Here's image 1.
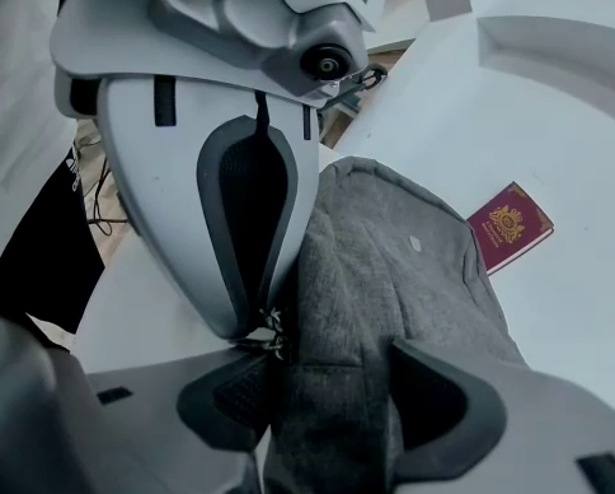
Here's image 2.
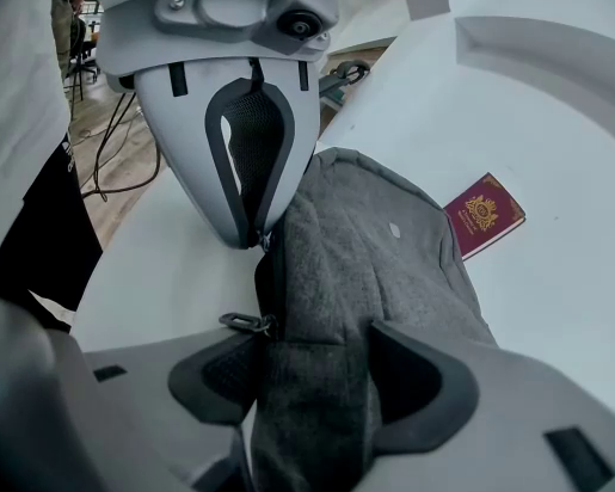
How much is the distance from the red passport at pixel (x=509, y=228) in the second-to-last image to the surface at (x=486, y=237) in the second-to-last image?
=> Estimated: 5.6 cm.
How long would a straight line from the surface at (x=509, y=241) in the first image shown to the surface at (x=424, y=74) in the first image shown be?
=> Around 74.4 cm, point to point.
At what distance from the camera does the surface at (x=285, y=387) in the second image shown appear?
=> It's 8.0 cm away.
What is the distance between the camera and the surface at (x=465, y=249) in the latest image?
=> Approximately 35.4 cm.
